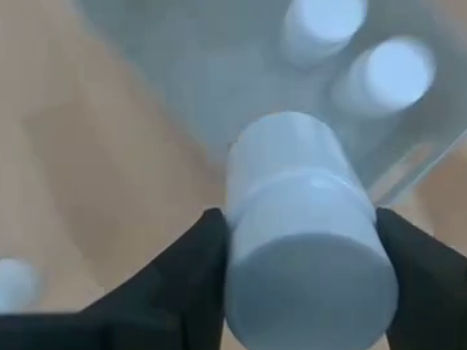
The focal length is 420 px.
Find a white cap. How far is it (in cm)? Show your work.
Pixel: (386, 80)
Opposite edges: (368, 50), (402, 109)
Size in the image = √((402 − 368)² + (109 − 50)²) = 68 px
Actual size ≈ 3.6 cm
Distance from the camera = focal length × actual size ÷ size in the image = 420 × 3.6 ÷ 68 = 22.2 cm
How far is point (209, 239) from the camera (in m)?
0.089
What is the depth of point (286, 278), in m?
0.083
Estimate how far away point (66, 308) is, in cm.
28.8
